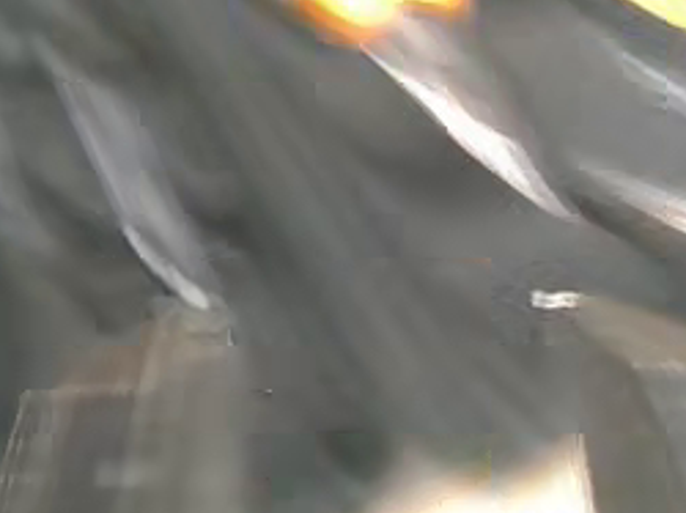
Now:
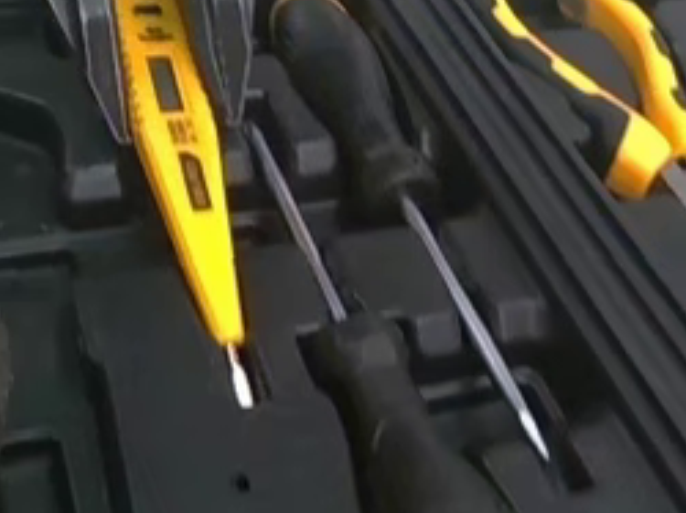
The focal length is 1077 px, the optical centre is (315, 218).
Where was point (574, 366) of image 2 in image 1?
[267, 234]
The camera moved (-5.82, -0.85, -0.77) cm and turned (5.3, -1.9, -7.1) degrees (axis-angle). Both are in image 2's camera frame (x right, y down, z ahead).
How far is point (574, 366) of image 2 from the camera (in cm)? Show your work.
In image 1: (267, 234)
Lens distortion: small
Without the rotation = (267, 234) rotated by (-5.3, 1.9, 7.1) degrees = (295, 330)
Shift in x = 295 - 574 = -279 px
Pixels from centre = 295 - 315 = -20 px
Depth = (focal length * move right - pixels from centre * move ahead) / shift = (1077 * (-5.82) - (-20) * (-0.77)) / (-279) = (-6268.14 - 15.4) / (-279) = -6283.54 / (-279) = 22.5 cm
